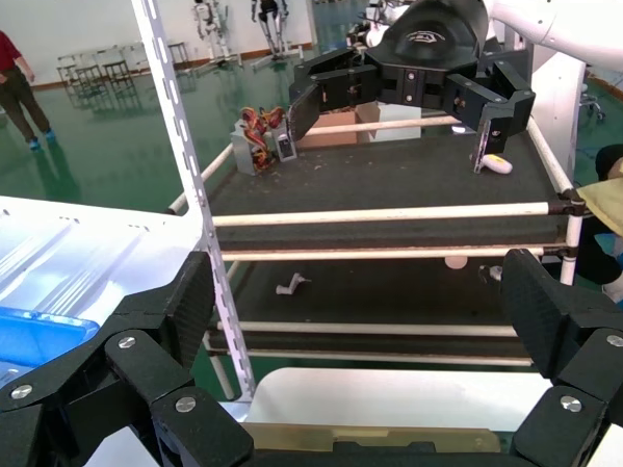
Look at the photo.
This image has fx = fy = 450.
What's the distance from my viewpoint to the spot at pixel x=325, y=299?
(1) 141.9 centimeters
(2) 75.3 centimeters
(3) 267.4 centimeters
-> (1) 141.9 centimeters
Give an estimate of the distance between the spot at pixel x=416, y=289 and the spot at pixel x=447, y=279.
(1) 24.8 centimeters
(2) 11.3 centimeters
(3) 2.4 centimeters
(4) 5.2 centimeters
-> (2) 11.3 centimeters
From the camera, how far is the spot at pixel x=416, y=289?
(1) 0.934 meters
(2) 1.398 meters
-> (2) 1.398 meters
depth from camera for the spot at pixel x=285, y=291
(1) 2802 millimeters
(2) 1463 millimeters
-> (2) 1463 millimeters
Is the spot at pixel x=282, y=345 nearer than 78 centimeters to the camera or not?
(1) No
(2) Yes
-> (1) No
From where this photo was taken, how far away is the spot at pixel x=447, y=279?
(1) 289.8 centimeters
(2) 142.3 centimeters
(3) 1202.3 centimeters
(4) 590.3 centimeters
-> (2) 142.3 centimeters
